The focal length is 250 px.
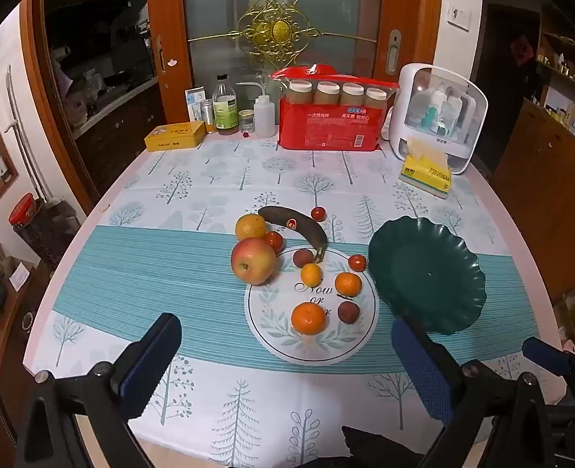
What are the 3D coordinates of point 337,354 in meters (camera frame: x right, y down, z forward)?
(0.069, 0.162, 0.307)

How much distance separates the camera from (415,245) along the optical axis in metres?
0.436

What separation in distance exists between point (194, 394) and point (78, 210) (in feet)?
4.767

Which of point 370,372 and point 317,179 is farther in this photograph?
point 317,179

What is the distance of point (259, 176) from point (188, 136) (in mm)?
286

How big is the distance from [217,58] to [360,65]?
0.466m

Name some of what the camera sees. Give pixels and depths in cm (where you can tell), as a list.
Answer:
- dark overripe banana [294,224]: 44.0 cm
- yellow tin [175,136]: 66.2 cm
- white storage box [437,111]: 57.5 cm
- yellow tissue pack [427,171]: 53.6 cm
- wooden cabinet [561,164]
- red apple [253,260]: 34.9 cm

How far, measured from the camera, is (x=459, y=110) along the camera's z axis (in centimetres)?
53.3

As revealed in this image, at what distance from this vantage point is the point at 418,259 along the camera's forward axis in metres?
0.413

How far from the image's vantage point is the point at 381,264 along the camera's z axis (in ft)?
1.298

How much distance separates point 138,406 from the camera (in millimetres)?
62

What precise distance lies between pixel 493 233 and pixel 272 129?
68.6 cm

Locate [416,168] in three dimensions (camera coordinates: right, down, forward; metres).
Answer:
(0.317, -0.165, 0.547)

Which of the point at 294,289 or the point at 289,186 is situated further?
the point at 289,186

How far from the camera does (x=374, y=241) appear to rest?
1.361ft

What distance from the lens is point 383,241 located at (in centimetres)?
42.4

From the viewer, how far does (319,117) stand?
0.581 metres

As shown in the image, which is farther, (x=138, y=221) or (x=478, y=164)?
(x=478, y=164)
